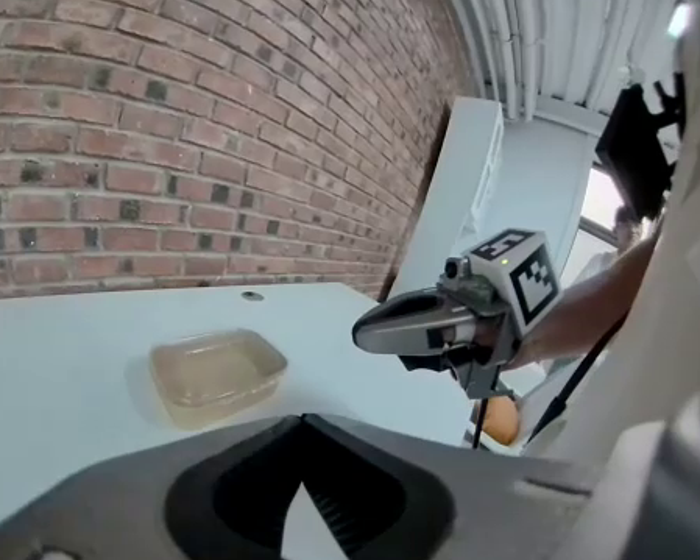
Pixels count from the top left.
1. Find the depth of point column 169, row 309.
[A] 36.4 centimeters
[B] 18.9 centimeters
[A]
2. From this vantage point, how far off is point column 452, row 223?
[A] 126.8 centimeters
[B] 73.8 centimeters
[A]
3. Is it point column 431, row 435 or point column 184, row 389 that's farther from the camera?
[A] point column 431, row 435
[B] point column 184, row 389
[A]
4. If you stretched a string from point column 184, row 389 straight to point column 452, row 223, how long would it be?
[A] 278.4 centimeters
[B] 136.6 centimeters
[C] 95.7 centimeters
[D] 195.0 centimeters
[B]
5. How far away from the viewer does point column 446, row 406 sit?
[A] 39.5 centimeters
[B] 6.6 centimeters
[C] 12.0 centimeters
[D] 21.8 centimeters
[A]
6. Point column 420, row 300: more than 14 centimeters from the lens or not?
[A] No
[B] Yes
[B]
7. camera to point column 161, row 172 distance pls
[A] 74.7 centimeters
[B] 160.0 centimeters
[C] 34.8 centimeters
[C]
